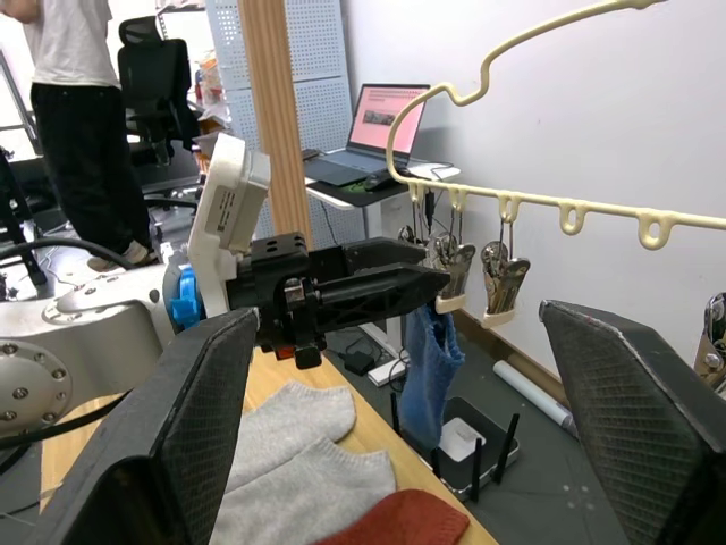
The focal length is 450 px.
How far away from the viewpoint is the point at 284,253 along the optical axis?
0.728 ft

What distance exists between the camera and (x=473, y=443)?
3.561 feet

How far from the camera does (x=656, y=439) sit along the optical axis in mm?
67

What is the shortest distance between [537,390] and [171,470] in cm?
135.0

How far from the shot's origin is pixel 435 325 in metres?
0.274

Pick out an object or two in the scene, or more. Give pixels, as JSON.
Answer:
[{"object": "person", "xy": [69, 103]}, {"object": "laptop", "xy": [379, 120]}, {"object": "blue sock", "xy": [433, 361]}]

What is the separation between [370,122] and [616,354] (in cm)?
154.5

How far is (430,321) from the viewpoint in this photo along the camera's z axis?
0.272m

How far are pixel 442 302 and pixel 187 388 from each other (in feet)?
0.671

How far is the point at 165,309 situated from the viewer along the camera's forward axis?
0.215m

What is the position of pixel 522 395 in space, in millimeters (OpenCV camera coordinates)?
(472, 373, 1299)

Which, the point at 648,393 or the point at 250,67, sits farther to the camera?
the point at 250,67

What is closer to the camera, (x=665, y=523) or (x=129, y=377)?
(x=665, y=523)

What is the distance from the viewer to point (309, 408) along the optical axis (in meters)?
0.447

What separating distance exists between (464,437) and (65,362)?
3.430ft

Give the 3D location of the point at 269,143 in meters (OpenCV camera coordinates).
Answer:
(-0.107, -0.145, 0.509)

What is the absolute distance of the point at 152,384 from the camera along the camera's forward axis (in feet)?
0.229

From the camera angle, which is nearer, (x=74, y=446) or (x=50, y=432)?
(x=50, y=432)
